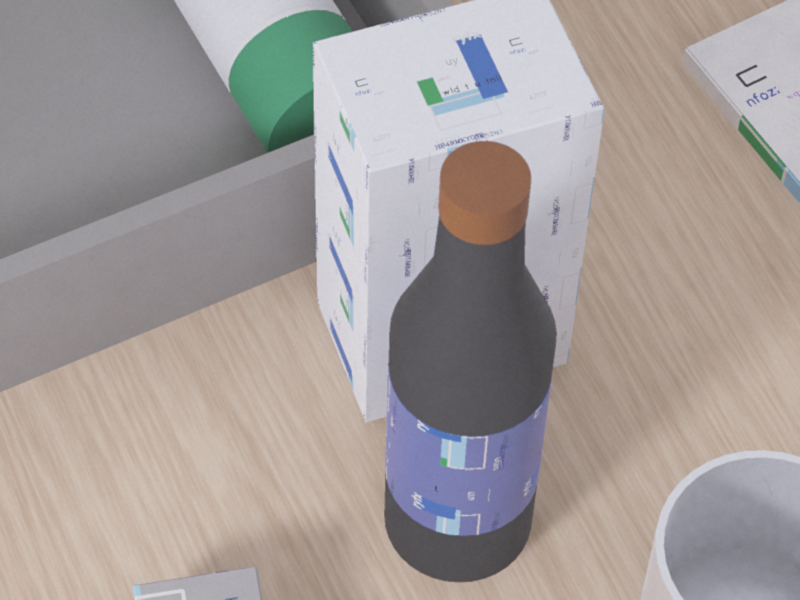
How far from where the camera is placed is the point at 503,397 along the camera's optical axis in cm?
85.1

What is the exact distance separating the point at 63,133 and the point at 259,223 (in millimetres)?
127

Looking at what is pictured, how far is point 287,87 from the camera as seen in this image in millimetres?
1028

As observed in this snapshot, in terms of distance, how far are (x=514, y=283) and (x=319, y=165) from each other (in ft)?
0.493

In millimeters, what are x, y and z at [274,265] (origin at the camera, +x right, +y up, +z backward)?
(-54, 15, -1036)

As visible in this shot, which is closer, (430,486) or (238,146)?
(430,486)

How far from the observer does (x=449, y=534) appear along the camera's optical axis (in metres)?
0.932

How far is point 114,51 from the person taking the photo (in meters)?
1.108

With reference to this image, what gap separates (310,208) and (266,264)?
35 millimetres

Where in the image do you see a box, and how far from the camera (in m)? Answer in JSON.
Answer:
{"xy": [402, 145], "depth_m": 0.866}

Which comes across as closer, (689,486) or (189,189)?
(689,486)

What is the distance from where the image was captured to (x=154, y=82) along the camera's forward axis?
3.605 ft

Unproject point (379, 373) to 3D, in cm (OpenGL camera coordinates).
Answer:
(-0.8, -3.0, -97.6)

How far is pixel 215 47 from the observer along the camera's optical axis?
3.482ft

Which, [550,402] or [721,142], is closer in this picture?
[550,402]

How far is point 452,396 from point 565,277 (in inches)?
5.19

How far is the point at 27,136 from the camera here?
1.080 m

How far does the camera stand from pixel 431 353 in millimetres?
843
